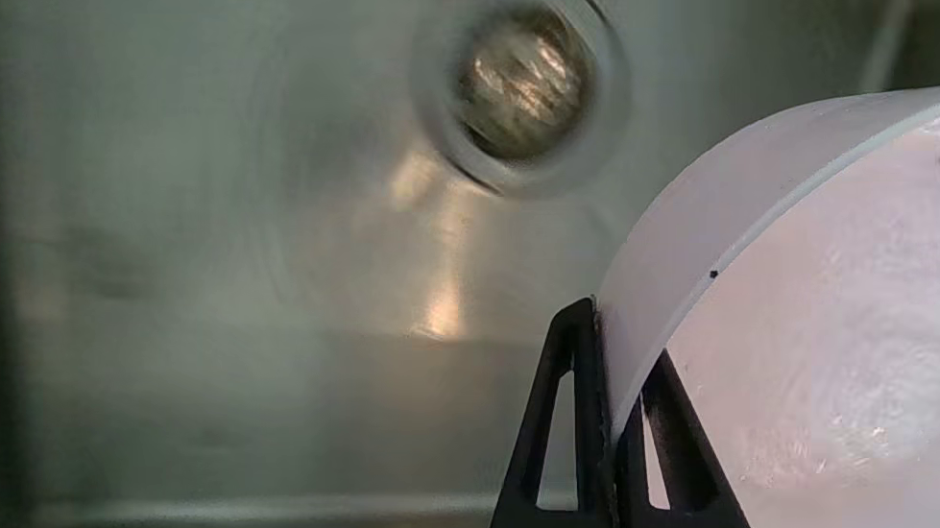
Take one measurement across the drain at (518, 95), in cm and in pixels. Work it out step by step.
Actual size ≈ 12.3 cm
Edge pixels: (416, 95), (626, 95)
Size in pixels = 626 - 416 = 210 px
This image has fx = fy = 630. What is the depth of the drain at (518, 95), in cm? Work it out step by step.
Distance from the camera = focal length × actual size / size in pixels = 630 × 12.3 / 210 = 36.9 cm
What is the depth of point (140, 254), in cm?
30.9
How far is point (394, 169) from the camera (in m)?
0.338
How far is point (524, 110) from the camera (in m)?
0.349
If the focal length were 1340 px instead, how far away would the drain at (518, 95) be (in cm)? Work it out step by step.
Distance from the camera = focal length × actual size / size in pixels = 1340 × 12.3 / 210 = 78.5 cm
